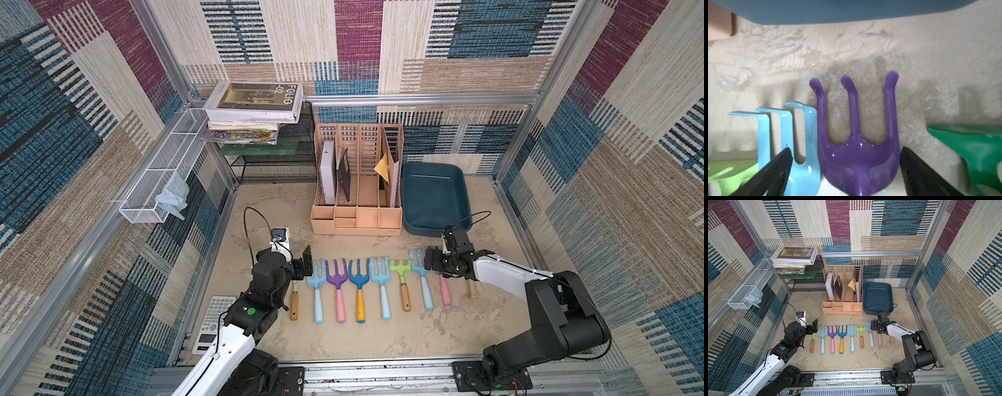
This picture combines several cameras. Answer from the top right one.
Q: How do I reposition the tool tip sideways and up or down so it's aimed at the hand rake near (858, 161) in millimetres? Just the number. Count right and down as positive.
A: [9, 5]
